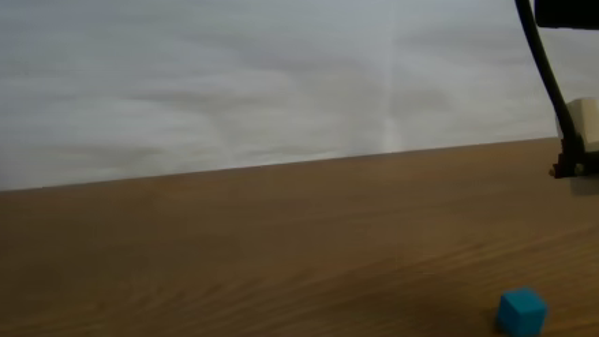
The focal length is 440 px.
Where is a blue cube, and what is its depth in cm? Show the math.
Position in the image: (521, 311)
Edges: (497, 313), (546, 313)
Size in pixels = 546 − 497 = 49 px
True size ≈ 3.7 cm
Distance from the camera = focal length × true size / size in pixels = 440 × 3.7 / 49 = 33.2 cm
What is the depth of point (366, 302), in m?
0.388
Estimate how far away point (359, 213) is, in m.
0.524
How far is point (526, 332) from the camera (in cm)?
34.9
